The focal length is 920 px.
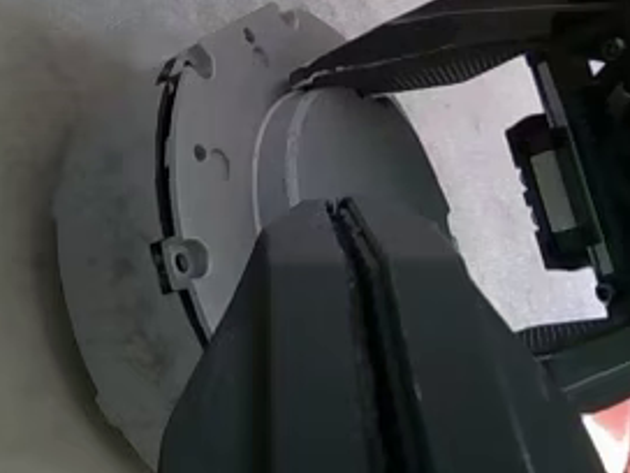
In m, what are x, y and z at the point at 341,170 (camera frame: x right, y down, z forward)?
(0.005, -0.013, 0.176)

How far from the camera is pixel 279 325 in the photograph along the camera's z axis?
0.070m

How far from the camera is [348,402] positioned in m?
0.065

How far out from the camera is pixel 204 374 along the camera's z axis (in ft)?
0.230

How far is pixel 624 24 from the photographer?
192 millimetres

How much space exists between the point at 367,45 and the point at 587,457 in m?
0.129

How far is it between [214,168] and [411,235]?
0.073 meters

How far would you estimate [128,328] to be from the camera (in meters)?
0.141

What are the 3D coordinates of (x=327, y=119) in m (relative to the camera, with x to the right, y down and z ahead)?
(0.002, -0.023, 0.178)

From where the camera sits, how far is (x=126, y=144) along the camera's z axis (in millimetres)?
146

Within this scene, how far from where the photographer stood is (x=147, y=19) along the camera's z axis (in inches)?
7.52

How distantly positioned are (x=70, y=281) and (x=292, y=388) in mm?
88

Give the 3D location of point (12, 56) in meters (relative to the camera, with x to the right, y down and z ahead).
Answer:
(-0.053, -0.031, 0.153)

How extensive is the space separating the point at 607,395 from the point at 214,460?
0.130 metres

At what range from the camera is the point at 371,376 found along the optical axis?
6.9cm

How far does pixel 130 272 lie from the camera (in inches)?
5.50
